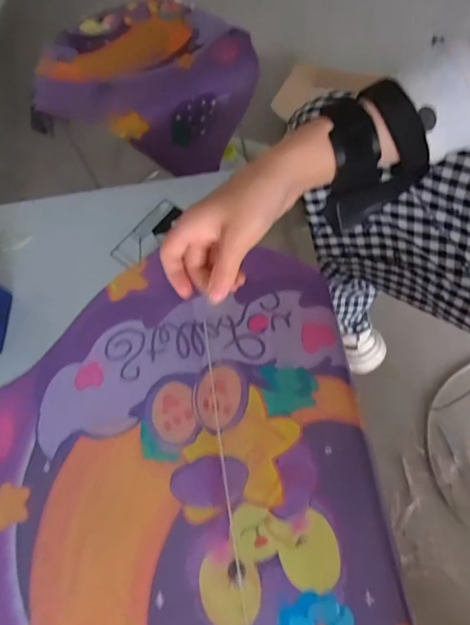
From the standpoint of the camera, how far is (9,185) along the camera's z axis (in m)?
1.230

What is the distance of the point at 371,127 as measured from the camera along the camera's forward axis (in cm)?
31.0

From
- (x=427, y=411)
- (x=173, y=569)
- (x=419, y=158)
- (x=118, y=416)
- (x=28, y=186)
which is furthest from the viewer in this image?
(x=28, y=186)

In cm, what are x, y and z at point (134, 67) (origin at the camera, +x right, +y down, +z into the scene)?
(-16.6, -40.6, 71.0)

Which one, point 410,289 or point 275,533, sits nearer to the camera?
point 275,533

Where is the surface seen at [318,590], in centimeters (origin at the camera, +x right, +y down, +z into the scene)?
(6.4, 21.0, 34.5)

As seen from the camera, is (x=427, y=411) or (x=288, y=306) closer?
(x=288, y=306)

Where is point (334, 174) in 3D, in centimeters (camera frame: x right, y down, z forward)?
(7.9, -11.0, 34.3)

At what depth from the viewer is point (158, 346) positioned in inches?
17.34

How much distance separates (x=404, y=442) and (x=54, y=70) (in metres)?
0.882

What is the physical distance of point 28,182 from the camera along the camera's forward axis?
48.57 inches

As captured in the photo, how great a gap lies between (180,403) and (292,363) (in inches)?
4.33

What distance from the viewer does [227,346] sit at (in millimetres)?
435

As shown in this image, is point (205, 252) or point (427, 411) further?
point (427, 411)

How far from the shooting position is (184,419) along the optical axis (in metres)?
0.406

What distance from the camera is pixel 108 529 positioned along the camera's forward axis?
37.1 cm

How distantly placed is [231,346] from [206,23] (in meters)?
0.646

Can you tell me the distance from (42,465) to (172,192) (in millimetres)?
315

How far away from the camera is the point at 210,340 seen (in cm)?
43.8

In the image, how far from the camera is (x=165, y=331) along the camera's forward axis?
445 millimetres

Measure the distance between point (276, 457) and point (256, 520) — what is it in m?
0.051

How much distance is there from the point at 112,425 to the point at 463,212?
1.238 ft

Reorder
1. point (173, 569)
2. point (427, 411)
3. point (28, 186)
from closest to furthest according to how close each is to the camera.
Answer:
point (173, 569) < point (427, 411) < point (28, 186)
